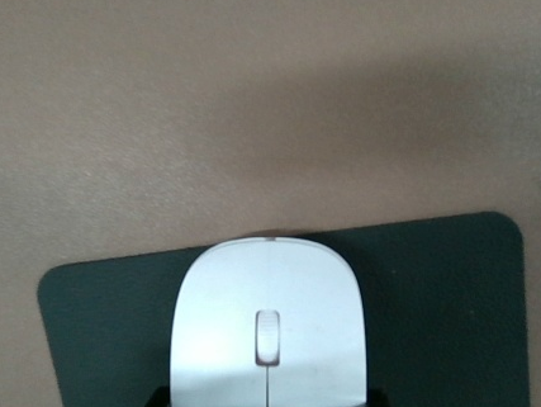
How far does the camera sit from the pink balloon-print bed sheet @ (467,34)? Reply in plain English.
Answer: I don't see the pink balloon-print bed sheet anywhere in the frame.
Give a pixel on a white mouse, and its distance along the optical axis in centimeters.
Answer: (267,377), 14.4 cm
